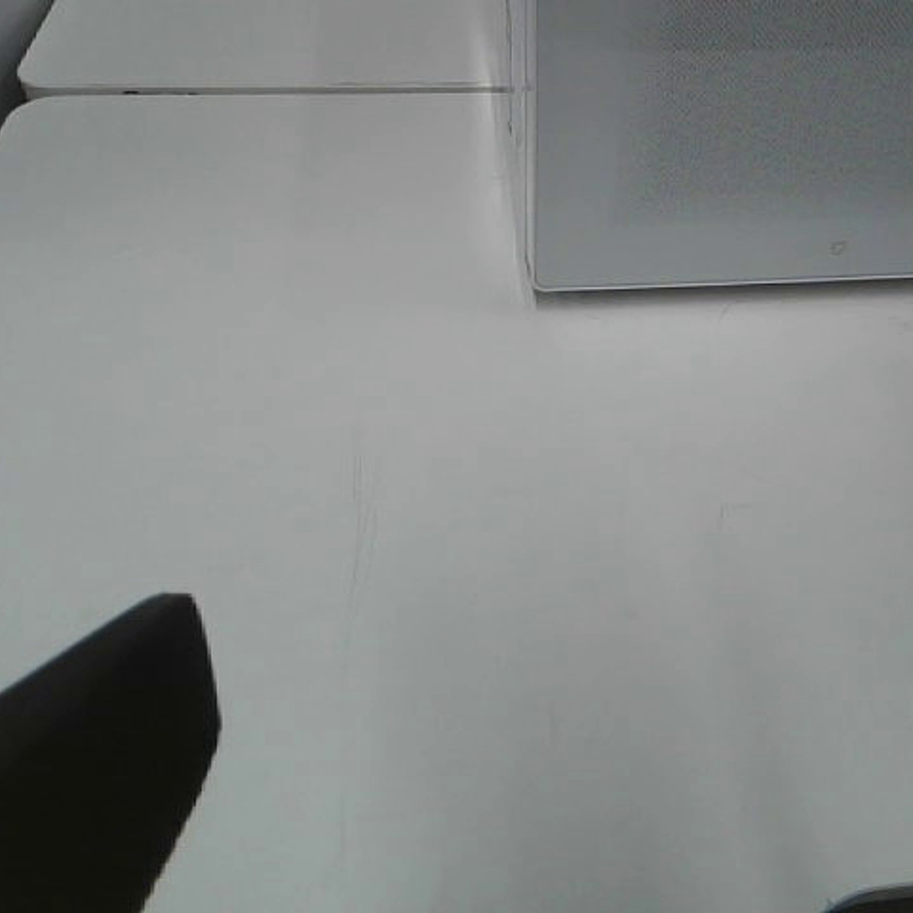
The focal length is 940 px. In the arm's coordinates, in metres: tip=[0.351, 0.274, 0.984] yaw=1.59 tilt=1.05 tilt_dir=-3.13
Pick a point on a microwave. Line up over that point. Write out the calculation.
Microwave: pixel (847, 134)
Where the gripper would land: below the image
Gap right in the image ~ 0.134 m
Gap up in the image ~ 0.361 m
Image right, in the arm's axes = (cos(yaw), sin(yaw)) = (cos(1.59), sin(1.59)) = (-0.019, 1.000)
Image up, in the arm's axes = (-sin(yaw), cos(yaw)) = (-1.000, -0.019)
Move = gap right * image right + gap up * image up = 0.134 * (-0.019, 1.000) + 0.361 * (-1.000, -0.019) = (-0.364, 0.127) m
Goal = tip + move = (0.351, 0.274) + (-0.364, 0.127) = (-0.013, 0.401) m
Distance to move = sqrt((-0.364)**2 + 0.127**2) = 0.386 m
Lined up before moving (within 0.02 m)? 0.386 >= 0.02, so no
